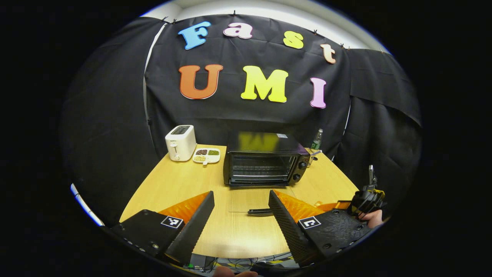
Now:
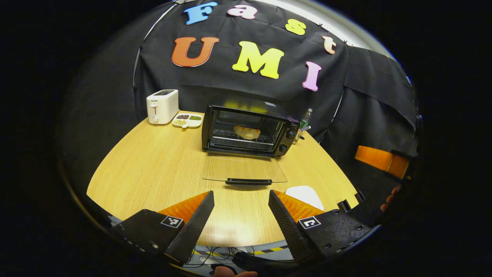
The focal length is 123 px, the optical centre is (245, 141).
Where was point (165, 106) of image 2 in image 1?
[184, 145]
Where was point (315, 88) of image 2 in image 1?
[323, 105]
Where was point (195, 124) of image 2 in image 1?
[215, 159]
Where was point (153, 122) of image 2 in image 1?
[174, 159]
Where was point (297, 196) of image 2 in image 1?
hidden
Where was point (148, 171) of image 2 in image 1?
hidden
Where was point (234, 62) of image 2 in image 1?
[242, 90]
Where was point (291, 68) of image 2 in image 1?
[297, 88]
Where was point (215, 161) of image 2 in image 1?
[237, 195]
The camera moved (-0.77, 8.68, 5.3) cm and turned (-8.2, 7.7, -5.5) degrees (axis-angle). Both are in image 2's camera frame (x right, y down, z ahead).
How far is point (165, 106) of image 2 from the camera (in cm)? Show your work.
Match in image 1: (184, 145)
Lens distortion: too large to triangulate
Depth by eye ≈ 44.2 cm
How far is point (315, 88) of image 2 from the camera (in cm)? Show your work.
Match in image 1: (323, 105)
Lens distortion: too large to triangulate
Depth by eye ≈ 76.1 cm
